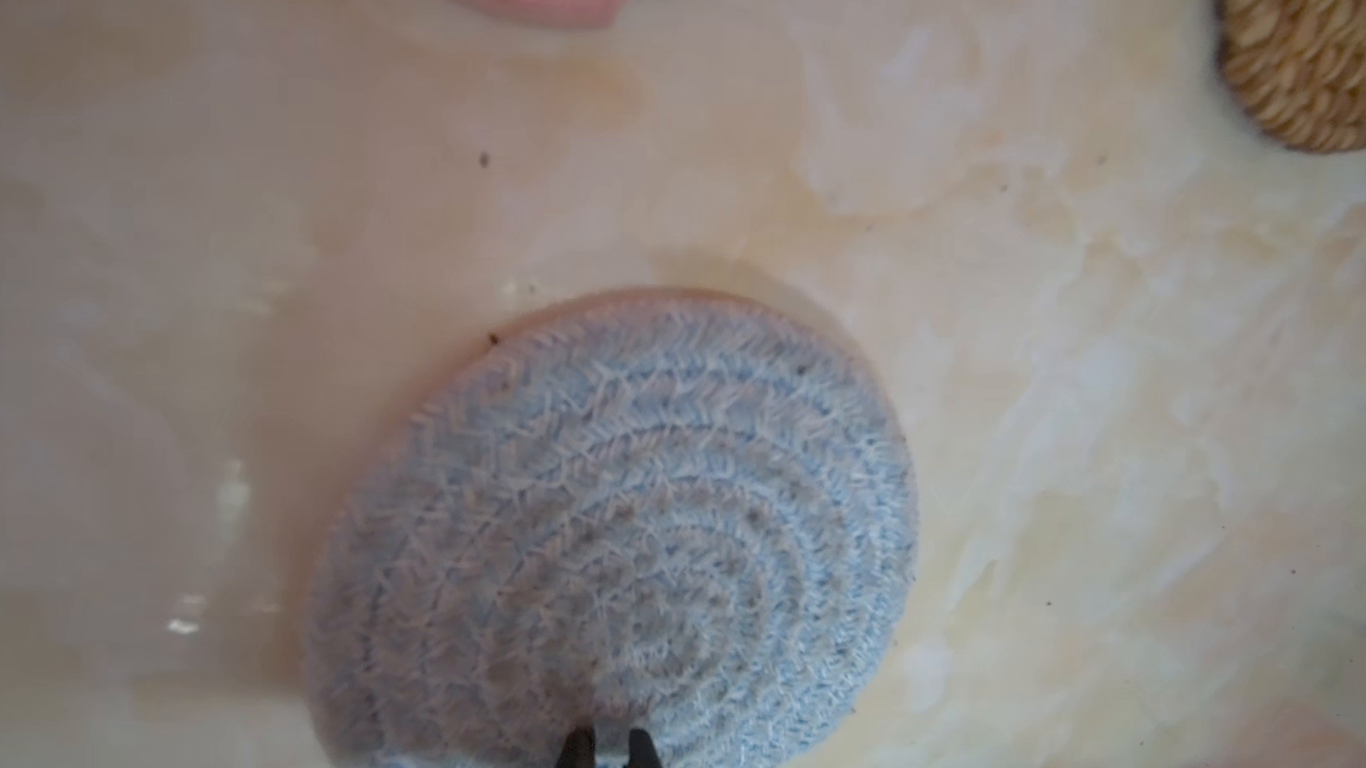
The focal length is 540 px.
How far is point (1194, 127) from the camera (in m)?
0.093
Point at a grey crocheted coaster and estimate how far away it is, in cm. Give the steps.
Location: (624, 542)
Edges: (333, 761), (881, 392)
Span in pixels = sqrt((881 - 333)^2 + (761 - 392)^2) = 661 px
Physical span: about 10.4 cm
Distance from the camera = focal length * physical span / span in pixels = 540 * 10.4 / 661 = 8.5 cm
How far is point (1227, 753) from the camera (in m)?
0.221
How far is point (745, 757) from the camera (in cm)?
11.4
